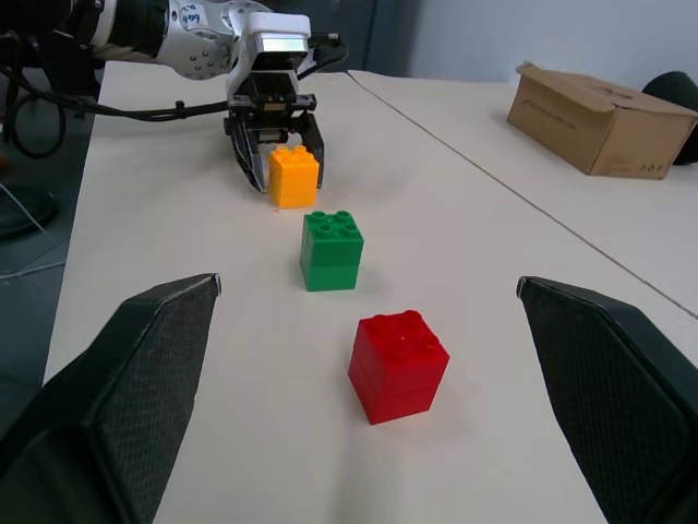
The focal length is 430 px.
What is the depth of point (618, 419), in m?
0.066
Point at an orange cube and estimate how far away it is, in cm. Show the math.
Location: (295, 168)
Edges: (294, 149), (294, 206)
Apparent size = 206 - 149 = 57 px
Real size ≈ 4.4 cm
Distance from the camera = focal length * real size / apparent size = 430 * 4.4 / 57 = 33.2 cm
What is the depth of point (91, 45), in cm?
32.0
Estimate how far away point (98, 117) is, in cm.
43.3
